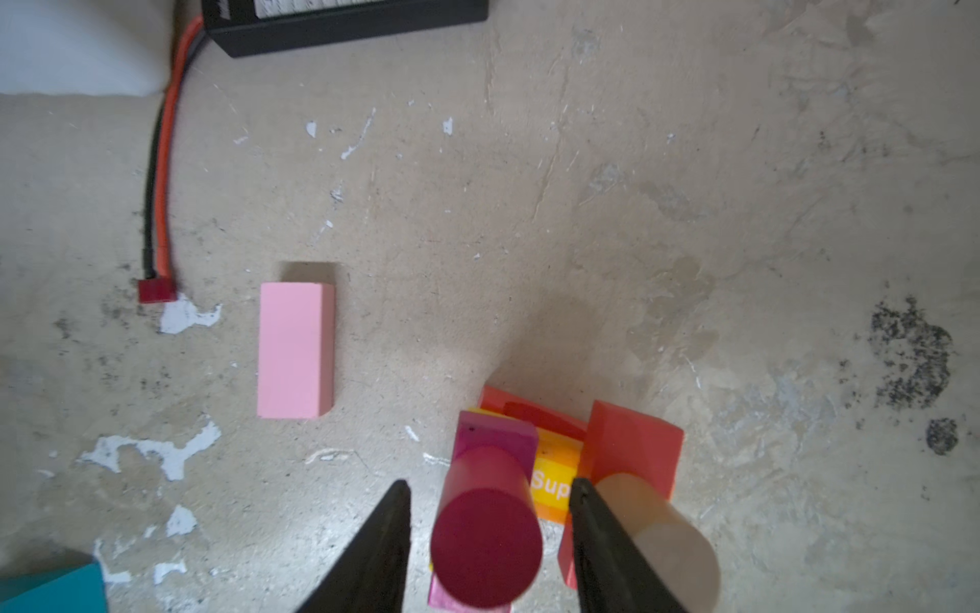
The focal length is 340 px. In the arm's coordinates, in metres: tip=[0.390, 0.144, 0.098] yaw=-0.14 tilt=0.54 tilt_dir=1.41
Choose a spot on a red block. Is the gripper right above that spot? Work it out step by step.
Red block: at (631, 443)
Going straight down, the gripper lands at: (484, 502)
Offset right in the picture ≈ 0.052 m
Offset up in the picture ≈ 0.007 m
Picture right, in the arm's axes = (cos(yaw), sin(yaw)) = (cos(-0.14), sin(-0.14)) = (0.990, -0.140)
Picture up, in the arm's axes = (-sin(yaw), cos(yaw)) = (0.140, 0.990)
Move = offset right * picture right + offset up * picture up = 0.052 * (0.990, -0.140) + 0.007 * (0.140, 0.990) = (0.052, 0.000) m
Target = tip + move = (0.390, 0.144) + (0.052, 0.000) = (0.442, 0.144) m
Length of the move = sqrt(0.052^2 + 0.000^2) = 0.052 m
Lined up (within 0.02 m)? 0.052 >= 0.02, so no
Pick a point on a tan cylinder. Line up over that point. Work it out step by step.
Tan cylinder: at (675, 547)
Going straight down, the gripper lands at: (484, 502)
Offset right in the picture ≈ 0.050 m
Offset up in the picture ≈ -0.009 m
Picture right, in the arm's axes = (cos(yaw), sin(yaw)) = (cos(-0.14), sin(-0.14)) = (0.990, -0.140)
Picture up, in the arm's axes = (-sin(yaw), cos(yaw)) = (0.140, 0.990)
Move = offset right * picture right + offset up * picture up = 0.050 * (0.990, -0.140) + (-0.009) * (0.140, 0.990) = (0.048, -0.016) m
Target = tip + move = (0.390, 0.144) + (0.048, -0.016) = (0.438, 0.128) m
Length of the move = sqrt(0.048^2 + (-0.016)^2) = 0.051 m
Lined up before moving (within 0.02 m)? 0.051 >= 0.02, so no
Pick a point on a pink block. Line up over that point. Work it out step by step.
Pink block: at (294, 305)
Going straight down, the gripper lands at: (484, 502)
Offset right in the picture ≈ -0.090 m
Offset up in the picture ≈ 0.056 m
Picture right, in the arm's axes = (cos(yaw), sin(yaw)) = (cos(-0.14), sin(-0.14)) = (0.990, -0.140)
Picture up, in the arm's axes = (-sin(yaw), cos(yaw)) = (0.140, 0.990)
Move = offset right * picture right + offset up * picture up = -0.090 * (0.990, -0.140) + 0.056 * (0.140, 0.990) = (-0.081, 0.068) m
Target = tip + move = (0.390, 0.144) + (-0.081, 0.068) = (0.309, 0.212) m
Length of the move = sqrt((-0.081)^2 + 0.068^2) = 0.106 m
Lined up before moving (within 0.02 m)? 0.106 >= 0.02, so no
